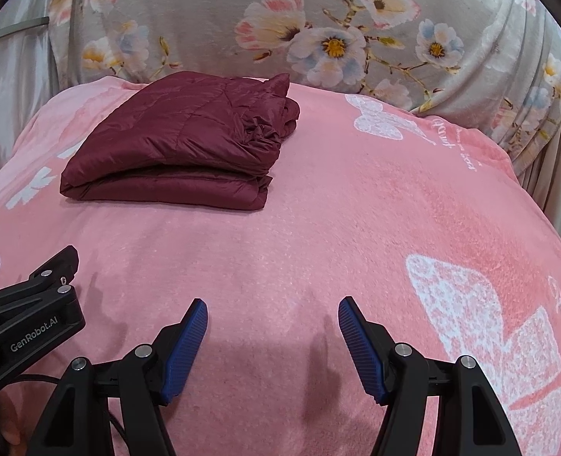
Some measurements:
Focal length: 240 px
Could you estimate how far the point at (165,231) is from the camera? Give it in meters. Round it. 0.18 meters, roughly.
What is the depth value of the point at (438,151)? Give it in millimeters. Maybe 423 millimeters.
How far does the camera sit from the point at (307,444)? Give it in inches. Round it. Around 3 inches.
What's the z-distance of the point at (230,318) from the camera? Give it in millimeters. I'd say 136 millimeters.
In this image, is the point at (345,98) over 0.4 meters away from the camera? Yes.
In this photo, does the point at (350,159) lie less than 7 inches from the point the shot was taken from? No.
